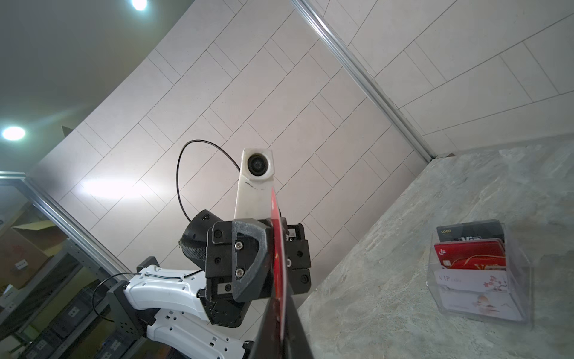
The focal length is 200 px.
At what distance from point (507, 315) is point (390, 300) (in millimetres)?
187

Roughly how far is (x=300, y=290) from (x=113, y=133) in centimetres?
82.5

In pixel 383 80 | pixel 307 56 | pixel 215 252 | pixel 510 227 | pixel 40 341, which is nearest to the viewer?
pixel 215 252

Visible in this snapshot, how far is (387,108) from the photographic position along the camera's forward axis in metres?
0.71

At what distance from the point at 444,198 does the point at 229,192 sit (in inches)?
25.11

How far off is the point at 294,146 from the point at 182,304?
56.2 cm

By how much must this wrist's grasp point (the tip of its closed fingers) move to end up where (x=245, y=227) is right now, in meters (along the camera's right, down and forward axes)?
(-0.026, -0.023, 0.074)

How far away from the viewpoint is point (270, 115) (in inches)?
28.38

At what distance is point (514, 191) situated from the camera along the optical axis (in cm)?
39.4

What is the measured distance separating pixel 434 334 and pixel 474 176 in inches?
15.05

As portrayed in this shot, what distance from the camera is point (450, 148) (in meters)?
0.65

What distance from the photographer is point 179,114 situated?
707 mm

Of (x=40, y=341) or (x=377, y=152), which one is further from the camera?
(x=40, y=341)

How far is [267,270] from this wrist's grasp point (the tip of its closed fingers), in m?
0.05

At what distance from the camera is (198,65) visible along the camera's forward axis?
704 mm

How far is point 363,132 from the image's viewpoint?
734mm

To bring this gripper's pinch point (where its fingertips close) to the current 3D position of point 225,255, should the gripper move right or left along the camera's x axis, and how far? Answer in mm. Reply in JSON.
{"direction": "left", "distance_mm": 49}

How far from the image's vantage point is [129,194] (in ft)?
2.32

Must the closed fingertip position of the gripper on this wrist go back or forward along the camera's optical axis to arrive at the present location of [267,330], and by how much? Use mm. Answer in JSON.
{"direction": "back", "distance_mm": 25}

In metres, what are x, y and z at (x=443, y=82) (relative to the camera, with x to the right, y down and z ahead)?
(0.433, -0.270, 0.523)

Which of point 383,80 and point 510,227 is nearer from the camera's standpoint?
point 510,227

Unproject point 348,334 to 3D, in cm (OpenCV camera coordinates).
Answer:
(16.0, 29.6, 45.0)

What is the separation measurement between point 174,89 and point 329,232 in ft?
2.39

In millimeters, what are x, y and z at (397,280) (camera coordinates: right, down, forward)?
(271, 184, 453)

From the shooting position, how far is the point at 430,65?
52.0cm

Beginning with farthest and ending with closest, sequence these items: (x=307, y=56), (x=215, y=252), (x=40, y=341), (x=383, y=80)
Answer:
1. (x=40, y=341)
2. (x=307, y=56)
3. (x=383, y=80)
4. (x=215, y=252)

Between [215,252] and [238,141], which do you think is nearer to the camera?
[215,252]
